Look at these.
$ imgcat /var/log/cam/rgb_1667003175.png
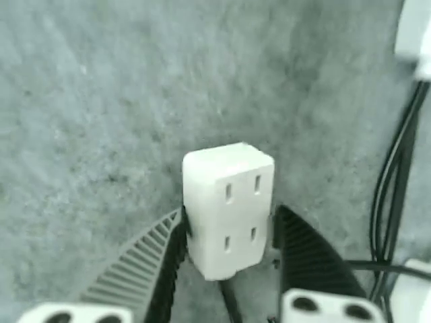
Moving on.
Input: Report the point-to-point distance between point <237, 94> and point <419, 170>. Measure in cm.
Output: Approximately 11.1 cm.
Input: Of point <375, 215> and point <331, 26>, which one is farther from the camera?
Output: Point <375, 215>.
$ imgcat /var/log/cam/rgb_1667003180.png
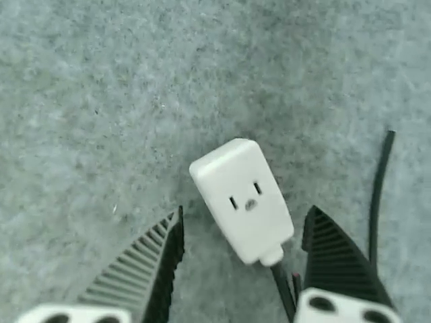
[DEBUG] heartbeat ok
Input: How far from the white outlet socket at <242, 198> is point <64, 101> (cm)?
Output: Approximately 8.8 cm.
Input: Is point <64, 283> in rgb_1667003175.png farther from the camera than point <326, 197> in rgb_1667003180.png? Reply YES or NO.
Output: NO.
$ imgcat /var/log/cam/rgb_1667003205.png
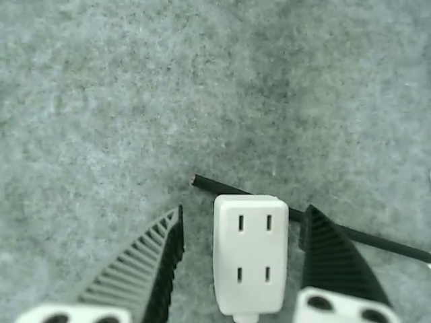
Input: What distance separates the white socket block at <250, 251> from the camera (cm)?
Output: Approximately 12.6 cm.
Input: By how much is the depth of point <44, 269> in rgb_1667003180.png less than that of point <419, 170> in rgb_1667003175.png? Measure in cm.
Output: 3.3 cm.
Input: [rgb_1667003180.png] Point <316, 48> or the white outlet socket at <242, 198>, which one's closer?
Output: The white outlet socket at <242, 198>.
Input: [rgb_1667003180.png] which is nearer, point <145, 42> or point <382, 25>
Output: Point <145, 42>.
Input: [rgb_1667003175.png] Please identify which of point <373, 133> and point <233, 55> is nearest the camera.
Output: Point <233, 55>.
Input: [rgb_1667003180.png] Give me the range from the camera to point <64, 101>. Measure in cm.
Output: Approximately 13.3 cm.
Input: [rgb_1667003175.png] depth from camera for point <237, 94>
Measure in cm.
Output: Approximately 12.9 cm.
